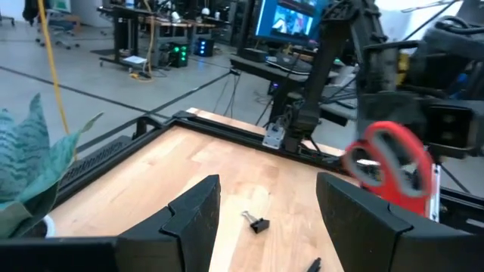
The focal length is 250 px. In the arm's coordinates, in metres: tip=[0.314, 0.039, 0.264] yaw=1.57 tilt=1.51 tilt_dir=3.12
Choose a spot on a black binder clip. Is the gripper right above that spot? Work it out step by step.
Black binder clip: pixel (257, 223)
Spot straight below the gripper: below the picture
Gap right in the picture ≈ 0.070 m
Gap up in the picture ≈ 0.258 m
Picture right, in the arm's axes = (cos(yaw), sin(yaw)) = (cos(1.57), sin(1.57)) = (0.001, 1.000)
Picture up, in the arm's axes = (-sin(yaw), cos(yaw)) = (-1.000, 0.001)
Move = gap right × picture right + gap up × picture up = 0.070 × (0.001, 1.000) + 0.258 × (-1.000, 0.001) = (-0.258, 0.070) m
New position = tip + move = (0.314, 0.039) + (-0.258, 0.070) = (0.056, 0.109) m
Length of the move = √((-0.258)² + 0.070²) = 0.267 m
Lined up (within 0.02 m)? 0.267 ≥ 0.02, so no
